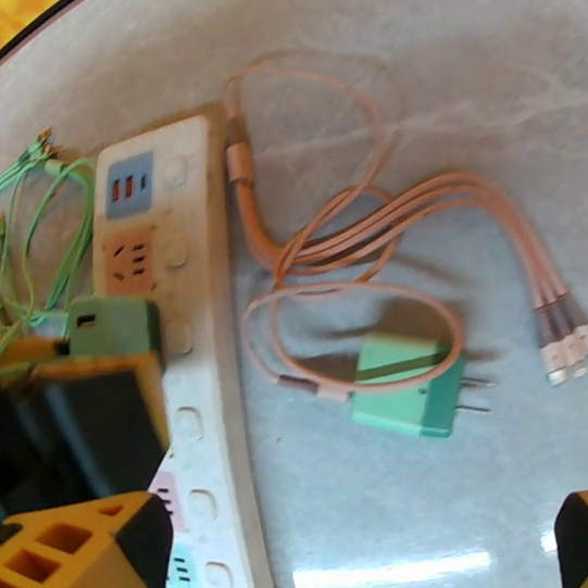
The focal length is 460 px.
> Sorting the teal plug at (418, 412) and the white power strip at (162, 208) by pixel row counted from the top, largest first, which ends up first in the list: the teal plug at (418, 412) or the white power strip at (162, 208)?
the teal plug
> Assuming grippers parked at each side edge of the image and the closer one picks things up, will the left gripper pick up the white power strip at (162, 208)?
yes
> If a divider is placed between the teal plug at (418, 412) and the white power strip at (162, 208), on which side of it in the image does the teal plug at (418, 412) end up, right or left?
right
